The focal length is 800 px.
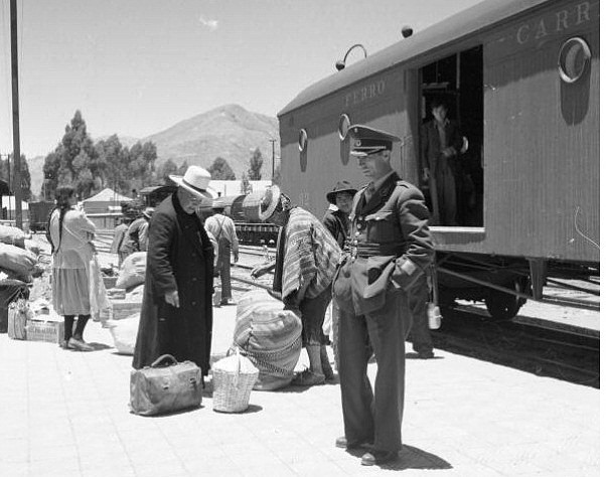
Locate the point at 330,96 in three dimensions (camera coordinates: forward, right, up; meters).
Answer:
(11.35, 0.39, 2.03)

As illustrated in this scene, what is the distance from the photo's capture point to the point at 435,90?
411 inches

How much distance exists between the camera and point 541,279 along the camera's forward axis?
7.36 metres

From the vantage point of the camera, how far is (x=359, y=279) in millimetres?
4660

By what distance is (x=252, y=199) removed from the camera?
42.3 m

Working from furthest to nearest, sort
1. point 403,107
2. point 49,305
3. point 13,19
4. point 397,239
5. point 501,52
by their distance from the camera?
point 13,19 > point 49,305 > point 403,107 > point 501,52 > point 397,239

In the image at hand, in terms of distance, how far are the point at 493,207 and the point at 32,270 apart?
6325 mm

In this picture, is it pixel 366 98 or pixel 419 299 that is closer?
pixel 419 299

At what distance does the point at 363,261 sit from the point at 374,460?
115cm

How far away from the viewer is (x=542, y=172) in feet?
22.9

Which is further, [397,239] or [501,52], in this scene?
[501,52]

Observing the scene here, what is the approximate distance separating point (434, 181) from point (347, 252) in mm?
4573

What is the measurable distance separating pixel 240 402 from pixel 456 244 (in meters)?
3.41

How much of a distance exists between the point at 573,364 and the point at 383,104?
12.2 feet

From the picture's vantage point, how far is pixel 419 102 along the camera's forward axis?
29.9 ft

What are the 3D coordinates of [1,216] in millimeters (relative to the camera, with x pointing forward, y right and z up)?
(47500, -17978, 1291)

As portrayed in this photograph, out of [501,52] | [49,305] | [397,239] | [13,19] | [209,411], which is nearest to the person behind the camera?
[397,239]

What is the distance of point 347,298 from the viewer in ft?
15.6

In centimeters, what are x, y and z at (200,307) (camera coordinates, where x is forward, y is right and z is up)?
(649, -83, -56)

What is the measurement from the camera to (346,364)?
484 cm

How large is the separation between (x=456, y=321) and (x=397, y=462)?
23.9ft

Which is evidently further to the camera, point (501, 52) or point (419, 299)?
point (501, 52)

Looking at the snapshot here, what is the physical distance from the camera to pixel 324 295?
274 inches
